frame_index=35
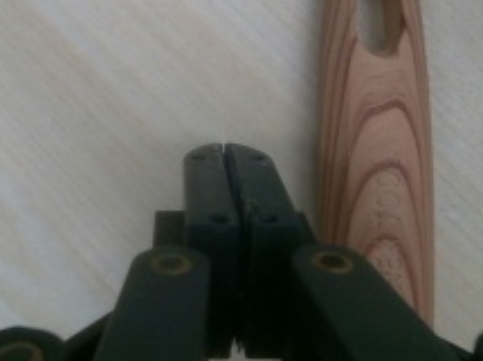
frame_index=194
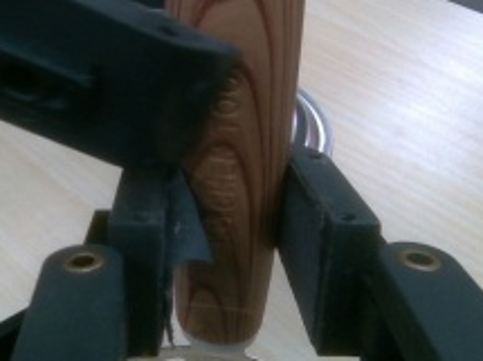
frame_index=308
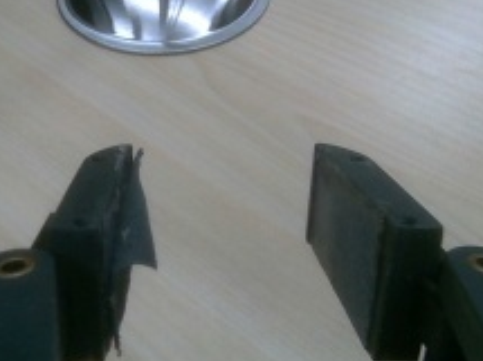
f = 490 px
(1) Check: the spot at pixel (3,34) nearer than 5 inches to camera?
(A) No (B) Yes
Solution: (A)
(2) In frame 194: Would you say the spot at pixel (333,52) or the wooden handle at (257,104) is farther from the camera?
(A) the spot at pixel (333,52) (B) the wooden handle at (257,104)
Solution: (A)
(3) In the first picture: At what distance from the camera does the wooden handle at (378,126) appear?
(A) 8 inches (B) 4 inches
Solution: (B)
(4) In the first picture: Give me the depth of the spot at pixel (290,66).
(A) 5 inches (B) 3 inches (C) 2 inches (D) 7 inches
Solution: (A)
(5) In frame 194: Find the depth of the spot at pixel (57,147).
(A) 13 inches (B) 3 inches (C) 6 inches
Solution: (A)
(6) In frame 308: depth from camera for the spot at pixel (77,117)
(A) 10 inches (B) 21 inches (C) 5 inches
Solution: (A)
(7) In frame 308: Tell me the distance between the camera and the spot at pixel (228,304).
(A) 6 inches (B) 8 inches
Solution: (B)
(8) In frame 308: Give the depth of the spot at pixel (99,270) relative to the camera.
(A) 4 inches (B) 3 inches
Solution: (B)
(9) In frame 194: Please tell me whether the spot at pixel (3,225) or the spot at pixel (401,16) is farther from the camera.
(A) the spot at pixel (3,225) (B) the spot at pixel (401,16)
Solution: (B)
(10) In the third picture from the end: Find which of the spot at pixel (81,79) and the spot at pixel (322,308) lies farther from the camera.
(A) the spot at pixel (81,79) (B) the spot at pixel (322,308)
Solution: (A)
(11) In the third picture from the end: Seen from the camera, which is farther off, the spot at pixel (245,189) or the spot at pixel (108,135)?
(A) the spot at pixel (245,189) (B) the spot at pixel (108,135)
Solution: (B)
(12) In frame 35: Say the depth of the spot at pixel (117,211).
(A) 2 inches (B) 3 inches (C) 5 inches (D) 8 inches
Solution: (C)
